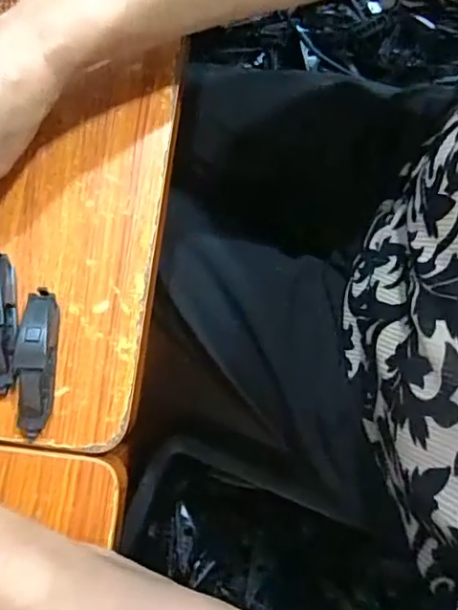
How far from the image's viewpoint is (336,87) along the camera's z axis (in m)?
0.462

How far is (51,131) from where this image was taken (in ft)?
1.137

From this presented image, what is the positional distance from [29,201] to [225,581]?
567 mm

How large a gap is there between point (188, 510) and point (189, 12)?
0.596 meters

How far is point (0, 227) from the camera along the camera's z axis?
0.342 metres

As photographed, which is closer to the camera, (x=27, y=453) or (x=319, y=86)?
(x=27, y=453)

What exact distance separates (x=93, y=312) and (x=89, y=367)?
0.032 m

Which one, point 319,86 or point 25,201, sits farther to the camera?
point 319,86

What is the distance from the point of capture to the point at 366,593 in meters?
0.721

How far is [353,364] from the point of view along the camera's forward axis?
39.6cm

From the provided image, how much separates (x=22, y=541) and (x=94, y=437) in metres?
0.065

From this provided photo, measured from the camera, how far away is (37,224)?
0.343 metres

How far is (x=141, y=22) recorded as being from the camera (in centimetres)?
29.3

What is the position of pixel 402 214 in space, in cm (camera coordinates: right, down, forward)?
(11.4, -6.3, 37.8)

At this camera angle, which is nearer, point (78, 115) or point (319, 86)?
point (78, 115)

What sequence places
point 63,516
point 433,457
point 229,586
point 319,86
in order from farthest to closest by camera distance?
point 229,586 → point 319,86 → point 63,516 → point 433,457

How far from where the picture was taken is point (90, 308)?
0.338 meters

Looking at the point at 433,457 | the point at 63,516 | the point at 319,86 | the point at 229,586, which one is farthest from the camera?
the point at 229,586

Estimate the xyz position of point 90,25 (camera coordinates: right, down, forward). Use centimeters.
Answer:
(-7.3, -14.7, 28.0)

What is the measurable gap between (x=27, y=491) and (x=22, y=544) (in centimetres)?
5.1

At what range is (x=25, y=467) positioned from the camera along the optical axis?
33.2 cm

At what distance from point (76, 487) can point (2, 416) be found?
2.29 inches

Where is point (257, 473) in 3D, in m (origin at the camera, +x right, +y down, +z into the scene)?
(0.029, 0.173, 0.629)
